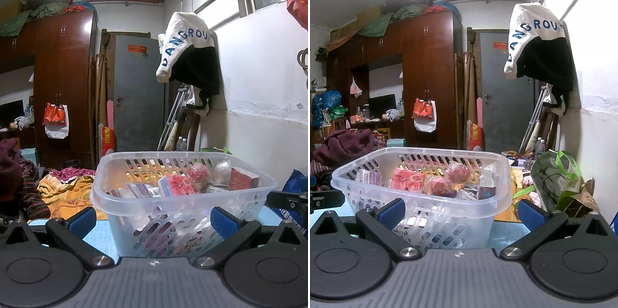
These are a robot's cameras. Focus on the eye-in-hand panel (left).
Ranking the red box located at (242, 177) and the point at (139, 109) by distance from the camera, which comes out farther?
the point at (139, 109)

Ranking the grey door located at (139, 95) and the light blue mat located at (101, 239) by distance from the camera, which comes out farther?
the grey door

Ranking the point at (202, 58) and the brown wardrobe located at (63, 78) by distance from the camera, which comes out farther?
the brown wardrobe located at (63, 78)

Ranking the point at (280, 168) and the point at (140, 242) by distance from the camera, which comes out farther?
the point at (280, 168)

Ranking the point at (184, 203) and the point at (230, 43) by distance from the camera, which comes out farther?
the point at (230, 43)

